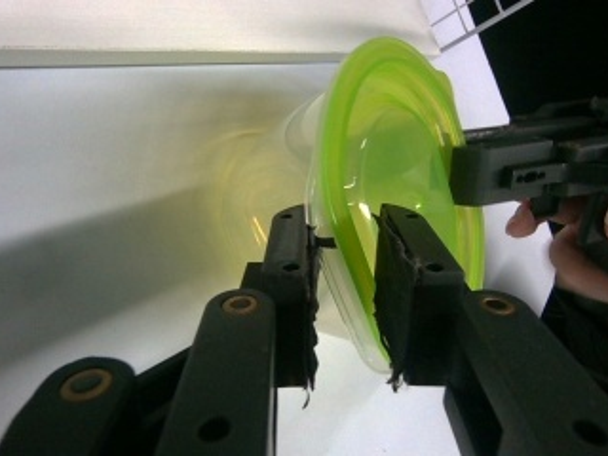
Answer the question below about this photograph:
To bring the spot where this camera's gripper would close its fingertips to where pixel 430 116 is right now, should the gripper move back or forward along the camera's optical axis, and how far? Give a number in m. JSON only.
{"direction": "forward", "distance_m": 0.044}

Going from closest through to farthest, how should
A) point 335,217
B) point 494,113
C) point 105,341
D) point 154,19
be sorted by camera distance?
1. point 335,217
2. point 105,341
3. point 154,19
4. point 494,113

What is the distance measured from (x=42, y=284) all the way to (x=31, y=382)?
0.079 feet

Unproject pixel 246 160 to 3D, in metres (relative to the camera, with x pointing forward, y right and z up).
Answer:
(0.167, -0.023, 0.027)

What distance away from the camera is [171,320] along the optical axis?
129 millimetres

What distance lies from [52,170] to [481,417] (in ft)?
0.392

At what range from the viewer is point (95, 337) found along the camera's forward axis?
11.2 cm

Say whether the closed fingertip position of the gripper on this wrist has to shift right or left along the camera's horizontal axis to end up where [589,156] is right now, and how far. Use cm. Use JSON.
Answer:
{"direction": "right", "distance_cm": 10.1}

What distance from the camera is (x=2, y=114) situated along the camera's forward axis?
0.109 m

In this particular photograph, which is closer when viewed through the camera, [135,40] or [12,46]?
[12,46]

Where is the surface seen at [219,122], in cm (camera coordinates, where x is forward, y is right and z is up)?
(16.1, -3.3, 4.1)

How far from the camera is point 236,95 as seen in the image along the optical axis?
17.1cm

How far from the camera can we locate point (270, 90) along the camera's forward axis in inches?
7.39

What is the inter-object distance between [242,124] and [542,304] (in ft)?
1.179

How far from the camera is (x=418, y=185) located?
0.162 meters

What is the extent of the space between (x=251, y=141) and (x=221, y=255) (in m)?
0.052

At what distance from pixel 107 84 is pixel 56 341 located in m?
0.080

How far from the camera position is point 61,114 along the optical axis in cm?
12.0

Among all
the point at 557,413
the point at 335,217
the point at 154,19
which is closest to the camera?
the point at 557,413

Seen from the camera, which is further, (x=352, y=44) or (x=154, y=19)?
(x=352, y=44)

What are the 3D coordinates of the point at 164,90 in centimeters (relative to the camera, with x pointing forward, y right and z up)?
(14.7, -5.0, 4.9)

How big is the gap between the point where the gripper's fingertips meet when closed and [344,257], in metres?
0.019

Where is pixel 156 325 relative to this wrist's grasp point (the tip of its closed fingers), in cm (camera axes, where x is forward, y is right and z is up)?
(1.2, -5.5, -2.2)

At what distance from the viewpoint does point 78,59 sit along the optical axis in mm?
122

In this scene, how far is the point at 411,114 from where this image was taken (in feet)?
0.495

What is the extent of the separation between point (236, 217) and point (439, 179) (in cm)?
8.2
